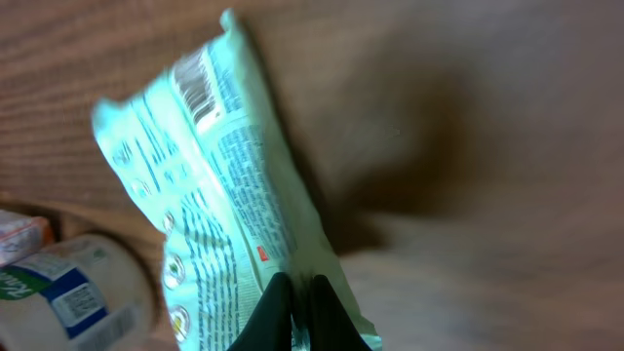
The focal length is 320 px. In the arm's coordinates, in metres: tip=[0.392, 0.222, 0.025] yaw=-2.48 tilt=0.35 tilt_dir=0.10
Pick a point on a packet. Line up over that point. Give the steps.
Packet: at (193, 146)
Where the gripper would land: (331, 247)
Offset right in the picture ≈ -0.052 m
Offset up in the picture ≈ 0.038 m
Picture right, in the arm's axes = (cos(yaw), sin(yaw)) = (cos(-2.48), sin(-2.48)) = (-0.789, -0.614)
Picture up, in the arm's axes = (-sin(yaw), cos(yaw)) = (0.614, -0.789)
Move = offset right * picture right + offset up * picture up = -0.052 * (-0.789, -0.614) + 0.038 * (0.614, -0.789) = (0.064, 0.002) m
New position = tip + move = (0.392, 0.222) + (0.064, 0.002) = (0.456, 0.224) m
Length of the move = sqrt(0.064^2 + 0.002^2) = 0.064 m
Lined up before moving (within 0.02 m)? 0.064 >= 0.02, so no
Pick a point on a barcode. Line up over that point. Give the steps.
Barcode: at (191, 78)
Where the gripper would land: (331, 247)
Offset right in the picture ≈ -0.050 m
Offset up in the picture ≈ 0.062 m
Picture right, in the arm's axes = (cos(yaw), sin(yaw)) = (cos(-2.48), sin(-2.48)) = (-0.789, -0.614)
Picture up, in the arm's axes = (-sin(yaw), cos(yaw)) = (0.614, -0.789)
Move = offset right * picture right + offset up * picture up = -0.050 * (-0.789, -0.614) + 0.062 * (0.614, -0.789) = (0.078, -0.018) m
New position = tip + move = (0.392, 0.222) + (0.078, -0.018) = (0.470, 0.204) m
Length of the move = sqrt(0.078^2 + (-0.018)^2) = 0.080 m
Lined up before moving (within 0.02 m)? 0.080 >= 0.02, so no
